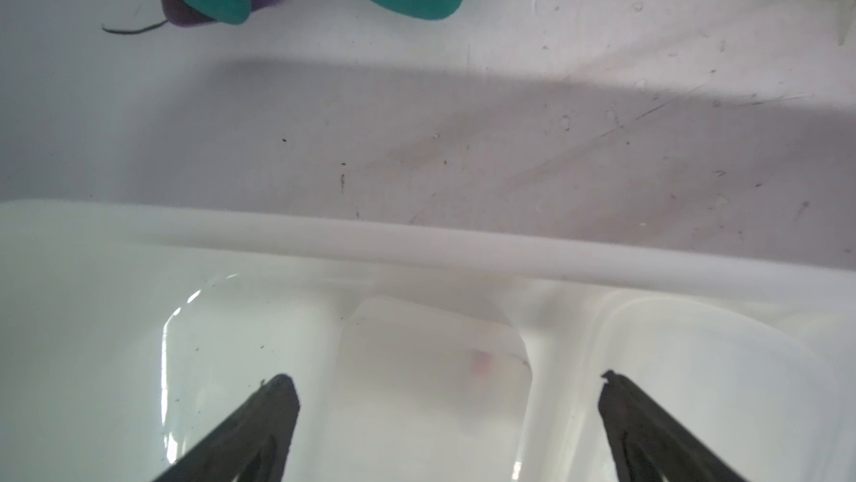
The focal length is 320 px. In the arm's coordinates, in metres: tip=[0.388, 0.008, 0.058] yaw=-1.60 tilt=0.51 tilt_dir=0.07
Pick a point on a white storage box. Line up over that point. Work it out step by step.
White storage box: pixel (444, 341)
Going straight down, the gripper lands at: (459, 343)
Gap right in the image ≈ -0.006 m
Gap up in the image ≈ 0.001 m
Image right, in the arm's axes = (cos(yaw), sin(yaw)) = (cos(-1.60), sin(-1.60)) = (-0.029, -1.000)
Image up, in the arm's axes = (-sin(yaw), cos(yaw)) = (1.000, -0.029)
Move = gap right · image right + gap up · image up = -0.006 · (-0.029, -1.000) + 0.001 · (1.000, -0.029) = (0.001, 0.006) m
Target = tip + move = (0.388, 0.008) + (0.001, 0.006) = (0.389, 0.014) m
Distance to move = √(0.001² + 0.006²) = 0.006 m
Lined up before moving (within 0.02 m)? 0.006 < 0.02, so yes
